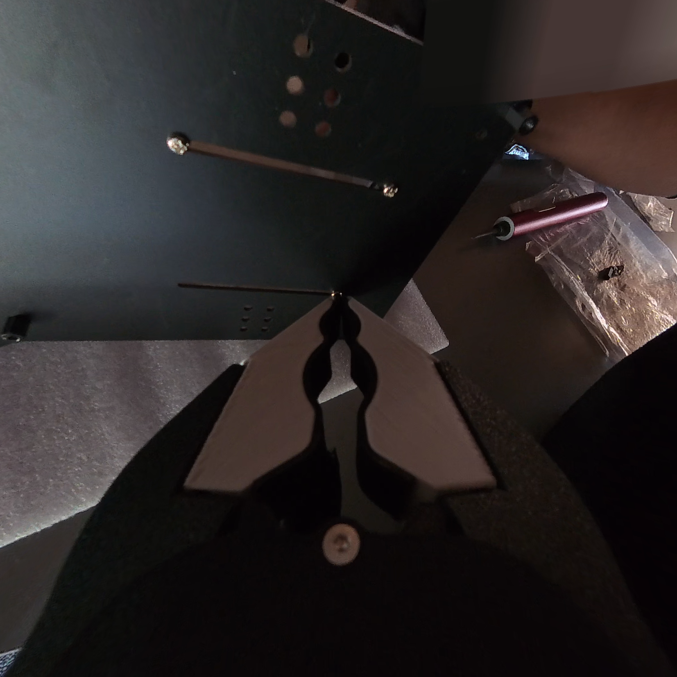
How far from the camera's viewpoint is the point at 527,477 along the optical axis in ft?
0.21

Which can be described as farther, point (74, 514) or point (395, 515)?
point (74, 514)

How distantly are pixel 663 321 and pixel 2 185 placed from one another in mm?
452

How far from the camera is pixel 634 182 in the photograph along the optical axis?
10.82 inches

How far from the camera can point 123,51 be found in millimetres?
67

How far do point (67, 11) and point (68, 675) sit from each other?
10.5 cm

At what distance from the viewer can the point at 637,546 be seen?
0.509 feet

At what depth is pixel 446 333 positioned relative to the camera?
221mm

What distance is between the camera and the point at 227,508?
2.42 inches

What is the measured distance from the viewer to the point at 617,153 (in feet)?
0.84

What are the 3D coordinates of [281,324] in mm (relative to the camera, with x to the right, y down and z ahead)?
(-28, -6, 160)

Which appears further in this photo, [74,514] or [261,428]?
[74,514]

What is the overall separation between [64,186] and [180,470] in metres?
0.08

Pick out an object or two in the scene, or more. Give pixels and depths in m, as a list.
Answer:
- maroon screwdriver [549,218]: 0.287 m
- white foam sheet [59,427]: 0.138 m
- black metal plate [123,150]: 0.083 m

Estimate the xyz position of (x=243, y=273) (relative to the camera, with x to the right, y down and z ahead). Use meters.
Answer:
(-0.037, -0.025, 0.128)

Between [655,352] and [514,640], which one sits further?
[655,352]

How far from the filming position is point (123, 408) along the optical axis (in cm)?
14.7

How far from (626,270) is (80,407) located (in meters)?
0.45
